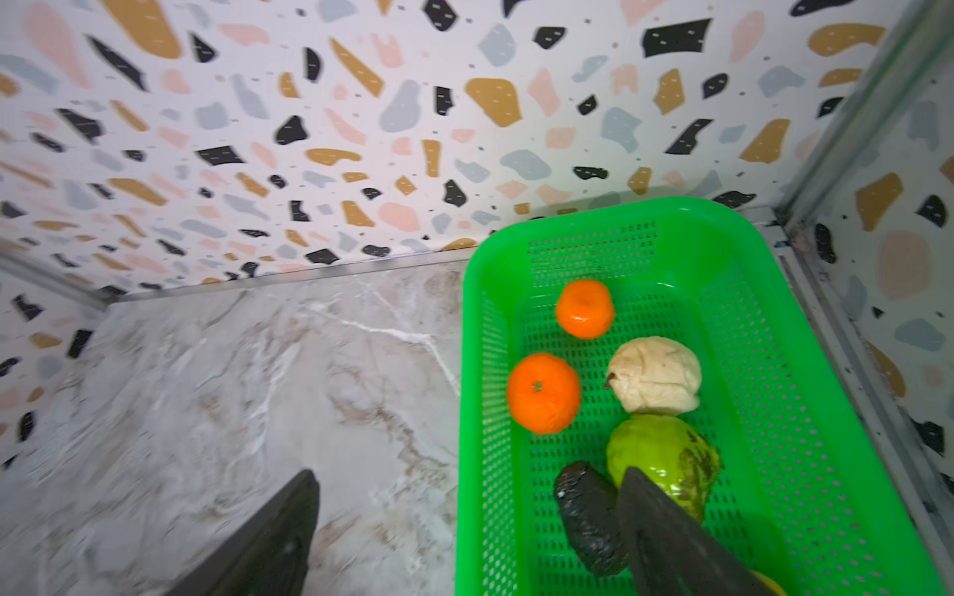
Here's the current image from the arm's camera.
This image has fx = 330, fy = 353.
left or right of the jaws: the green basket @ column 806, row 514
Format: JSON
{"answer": "right"}

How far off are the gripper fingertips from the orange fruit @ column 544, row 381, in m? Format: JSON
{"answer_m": 0.231}

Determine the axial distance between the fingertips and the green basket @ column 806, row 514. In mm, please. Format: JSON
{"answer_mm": 86}

